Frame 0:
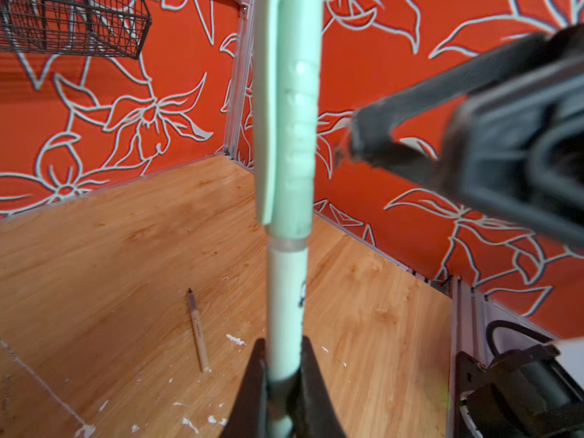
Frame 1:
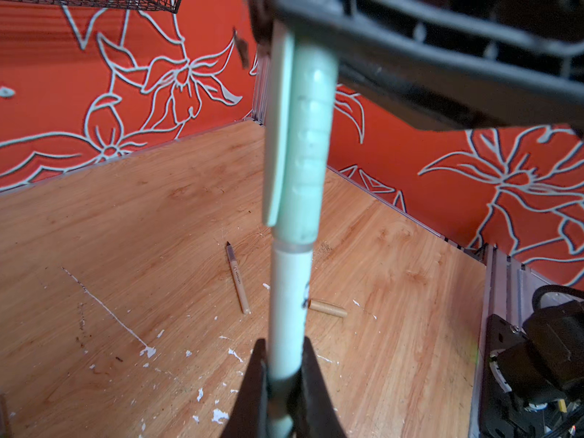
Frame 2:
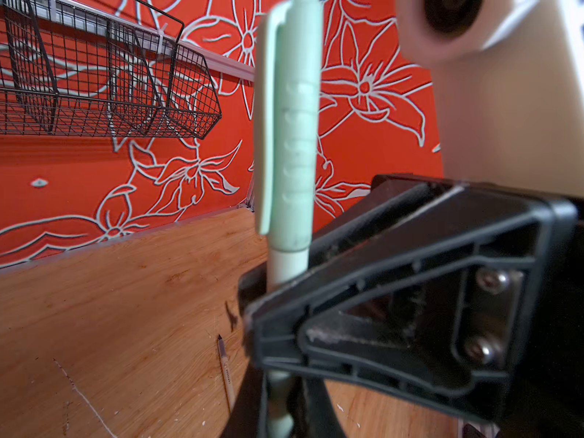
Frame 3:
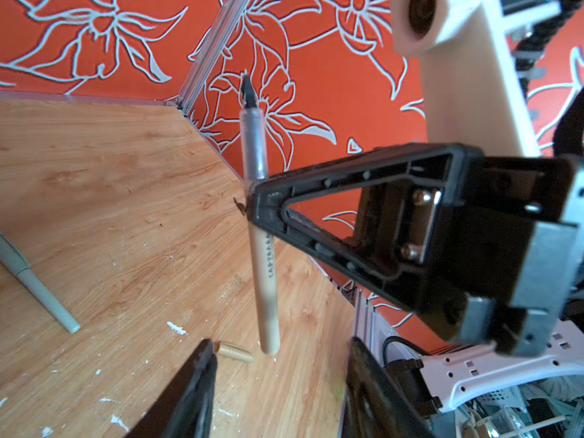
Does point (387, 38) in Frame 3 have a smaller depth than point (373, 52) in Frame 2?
Yes.
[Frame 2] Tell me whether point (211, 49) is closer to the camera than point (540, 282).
No.
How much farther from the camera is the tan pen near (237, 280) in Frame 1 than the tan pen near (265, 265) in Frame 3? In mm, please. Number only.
260
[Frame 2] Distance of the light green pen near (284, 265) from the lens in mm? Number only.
65
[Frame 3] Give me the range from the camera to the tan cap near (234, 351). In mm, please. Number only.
357
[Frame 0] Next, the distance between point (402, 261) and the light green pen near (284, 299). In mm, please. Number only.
694
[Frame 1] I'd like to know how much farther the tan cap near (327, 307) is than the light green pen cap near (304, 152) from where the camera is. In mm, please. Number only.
321
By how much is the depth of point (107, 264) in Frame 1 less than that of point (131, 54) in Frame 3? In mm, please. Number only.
140
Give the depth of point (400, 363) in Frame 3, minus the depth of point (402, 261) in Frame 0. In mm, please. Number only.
-265
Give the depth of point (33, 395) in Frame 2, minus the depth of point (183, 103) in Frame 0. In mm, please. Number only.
-315
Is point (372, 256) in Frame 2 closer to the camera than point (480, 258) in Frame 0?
Yes.
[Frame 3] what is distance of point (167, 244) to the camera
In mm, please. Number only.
390
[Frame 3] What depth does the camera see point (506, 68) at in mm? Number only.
96
